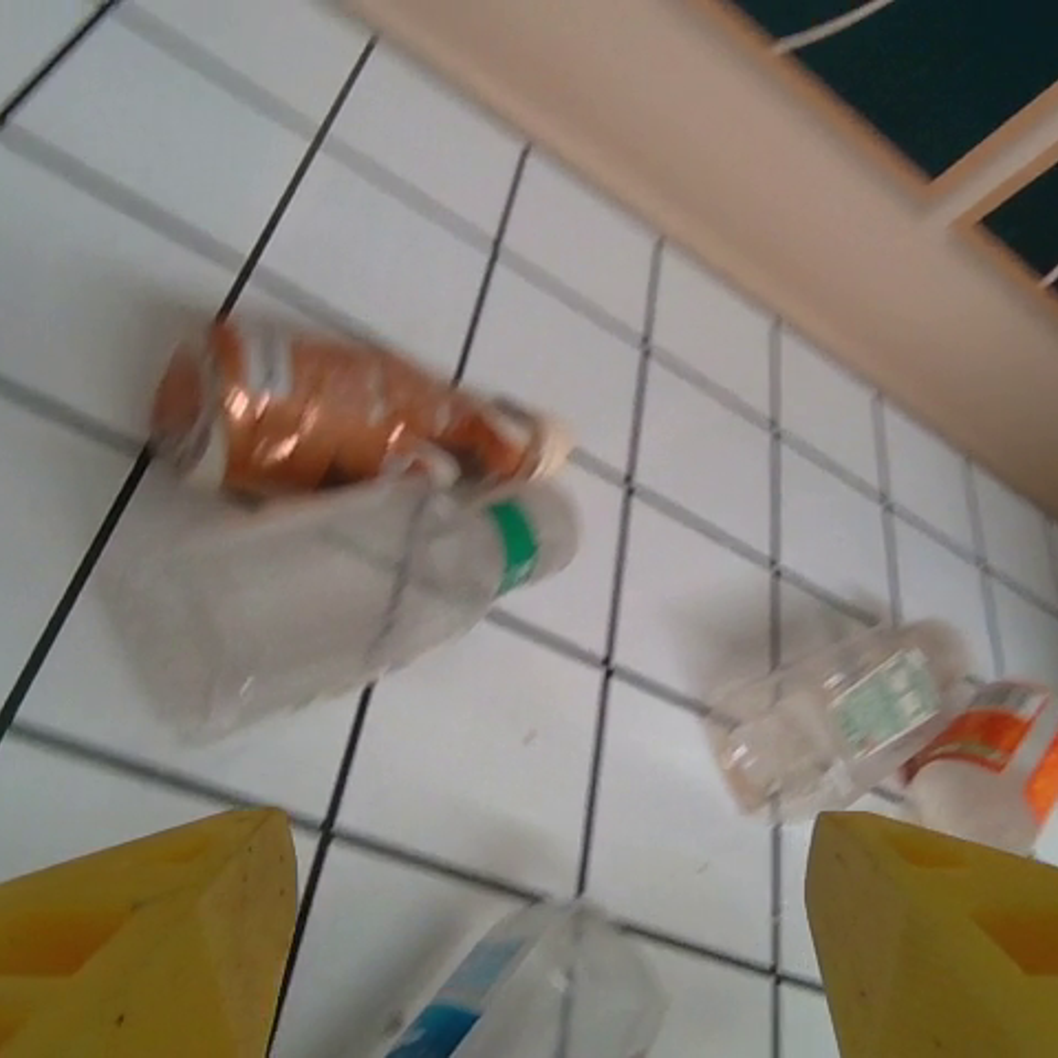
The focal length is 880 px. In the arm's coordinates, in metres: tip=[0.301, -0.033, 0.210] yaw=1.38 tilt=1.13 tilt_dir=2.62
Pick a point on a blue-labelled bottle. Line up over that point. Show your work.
Blue-labelled bottle: pixel (525, 997)
Where the gripper would land: (132, 989)
Error right in the picture: about 0.109 m
Error up in the picture: about 0.002 m
Picture right, in the arm's axes = (cos(yaw), sin(yaw)) = (cos(1.38), sin(1.38)) = (0.190, 0.982)
Picture up, in the arm's axes = (-sin(yaw), cos(yaw)) = (-0.982, 0.190)
Move = error right * picture right + error up * picture up = 0.109 * (0.190, 0.982) + 0.002 * (-0.982, 0.190) = (0.019, 0.107) m
New position = tip + move = (0.301, -0.033) + (0.019, 0.107) = (0.320, 0.074) m
Length of the move = sqrt(0.019^2 + 0.107^2) = 0.109 m
Lined up already (within 0.02 m)? 0.109 >= 0.02, so no
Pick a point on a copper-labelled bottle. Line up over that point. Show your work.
Copper-labelled bottle: pixel (333, 419)
Where the gripper would land: (132, 989)
Error right in the picture: about 0.010 m
Error up in the picture: about 0.158 m
Picture right, in the arm's axes = (cos(yaw), sin(yaw)) = (cos(1.38), sin(1.38)) = (0.190, 0.982)
Picture up, in the arm's axes = (-sin(yaw), cos(yaw)) = (-0.982, 0.190)
Move = error right * picture right + error up * picture up = 0.010 * (0.190, 0.982) + 0.158 * (-0.982, 0.190) = (-0.153, 0.040) m
New position = tip + move = (0.301, -0.033) + (-0.153, 0.040) = (0.148, 0.007) m
Length of the move = sqrt((-0.153)^2 + 0.040^2) = 0.158 m
Lined up already (within 0.02 m)? 0.158 >= 0.02, so no
